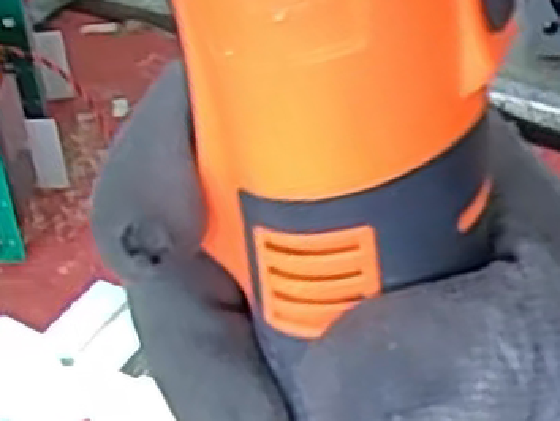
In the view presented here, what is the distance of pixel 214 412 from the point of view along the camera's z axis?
0.198 metres

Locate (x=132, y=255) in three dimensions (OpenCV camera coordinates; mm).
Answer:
(-24, 7, 185)

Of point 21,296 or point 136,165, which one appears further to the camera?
point 21,296

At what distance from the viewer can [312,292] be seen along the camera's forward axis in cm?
17.6

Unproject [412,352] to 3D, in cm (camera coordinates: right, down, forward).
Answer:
(1.9, 2.0, 16.4)

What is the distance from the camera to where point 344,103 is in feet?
0.494

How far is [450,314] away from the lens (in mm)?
166

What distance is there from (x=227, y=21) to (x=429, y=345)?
0.053 m

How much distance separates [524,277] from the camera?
0.566ft

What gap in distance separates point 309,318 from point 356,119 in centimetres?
4.0

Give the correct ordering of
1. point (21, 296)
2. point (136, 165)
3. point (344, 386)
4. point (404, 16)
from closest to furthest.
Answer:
point (404, 16) → point (344, 386) → point (136, 165) → point (21, 296)

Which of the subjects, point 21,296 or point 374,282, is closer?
point 374,282

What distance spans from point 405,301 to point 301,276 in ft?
0.056

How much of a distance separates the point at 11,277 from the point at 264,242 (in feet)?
1.707

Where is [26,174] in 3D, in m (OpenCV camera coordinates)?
(-0.157, -0.022, 0.722)

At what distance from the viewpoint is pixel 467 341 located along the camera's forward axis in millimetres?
164

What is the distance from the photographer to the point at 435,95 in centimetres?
15.3

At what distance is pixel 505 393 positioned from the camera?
0.541 feet

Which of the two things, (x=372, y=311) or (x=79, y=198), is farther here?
(x=79, y=198)

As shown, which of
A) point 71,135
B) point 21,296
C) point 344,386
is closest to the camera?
point 344,386

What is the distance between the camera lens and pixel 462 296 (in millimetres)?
168

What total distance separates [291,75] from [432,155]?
0.95 inches
